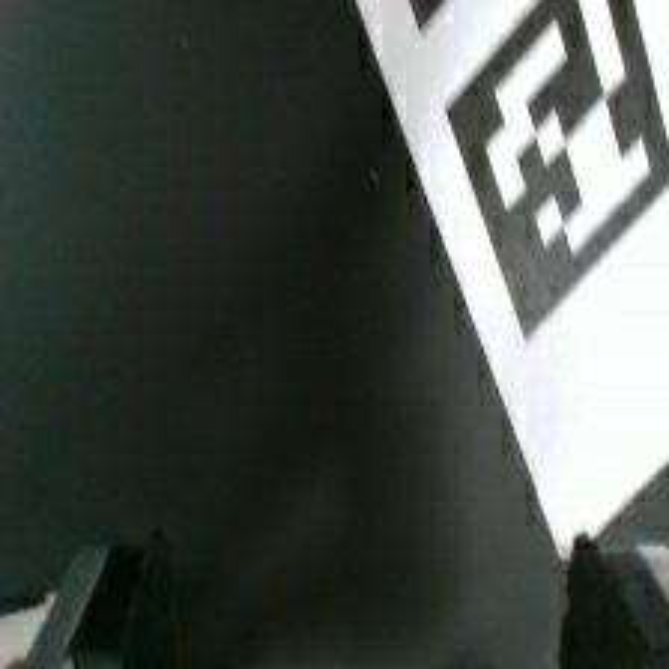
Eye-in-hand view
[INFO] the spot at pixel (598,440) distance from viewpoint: 15 cm.
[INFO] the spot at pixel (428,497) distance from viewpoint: 15 cm.
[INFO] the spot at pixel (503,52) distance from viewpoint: 13 cm.
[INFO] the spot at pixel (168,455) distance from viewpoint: 14 cm.
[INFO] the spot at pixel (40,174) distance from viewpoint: 13 cm.
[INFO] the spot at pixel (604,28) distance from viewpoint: 13 cm.
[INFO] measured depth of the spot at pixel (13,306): 13 cm.
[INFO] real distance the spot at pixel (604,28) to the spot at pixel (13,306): 17 cm.
